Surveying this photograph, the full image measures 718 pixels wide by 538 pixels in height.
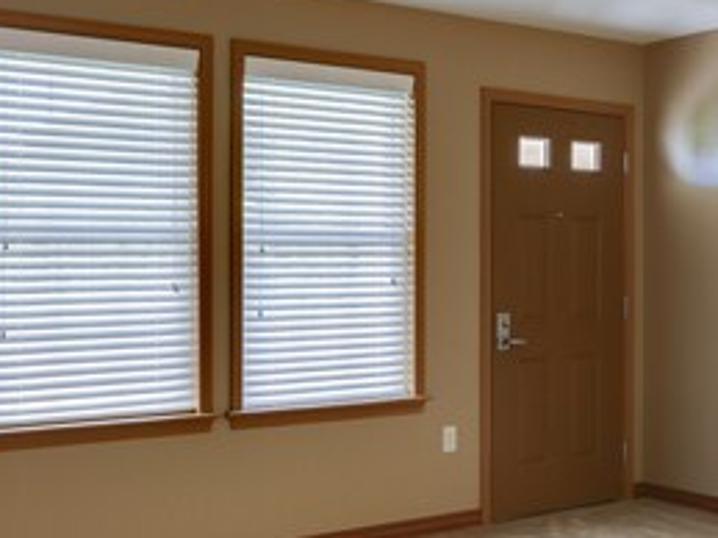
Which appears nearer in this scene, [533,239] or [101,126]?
[101,126]

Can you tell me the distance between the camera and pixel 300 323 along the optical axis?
4804mm

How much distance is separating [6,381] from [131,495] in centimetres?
70

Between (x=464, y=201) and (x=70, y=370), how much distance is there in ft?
6.94

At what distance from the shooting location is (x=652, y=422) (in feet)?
19.5

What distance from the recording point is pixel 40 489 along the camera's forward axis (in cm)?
415

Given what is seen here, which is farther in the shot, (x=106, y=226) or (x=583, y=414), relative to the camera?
(x=583, y=414)

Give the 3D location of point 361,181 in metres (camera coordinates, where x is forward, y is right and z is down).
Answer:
(5.00, 0.01, -0.40)

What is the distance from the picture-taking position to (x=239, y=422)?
4.59 meters

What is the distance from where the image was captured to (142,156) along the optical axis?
4.38 metres

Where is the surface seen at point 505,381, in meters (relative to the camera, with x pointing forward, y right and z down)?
(5.43, 0.76, 0.58)

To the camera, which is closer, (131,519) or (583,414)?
(131,519)

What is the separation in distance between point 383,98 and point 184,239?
124 cm

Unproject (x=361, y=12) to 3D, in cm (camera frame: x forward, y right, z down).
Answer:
(498, 1, -118)

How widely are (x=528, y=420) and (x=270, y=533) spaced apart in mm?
1578

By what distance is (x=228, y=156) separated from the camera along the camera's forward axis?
461 cm

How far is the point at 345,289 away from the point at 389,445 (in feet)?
2.56

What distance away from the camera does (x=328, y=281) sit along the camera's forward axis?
4889mm

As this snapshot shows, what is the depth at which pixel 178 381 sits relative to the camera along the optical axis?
4463mm

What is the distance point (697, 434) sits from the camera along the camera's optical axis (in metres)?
5.67

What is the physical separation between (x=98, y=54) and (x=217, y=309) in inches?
44.9
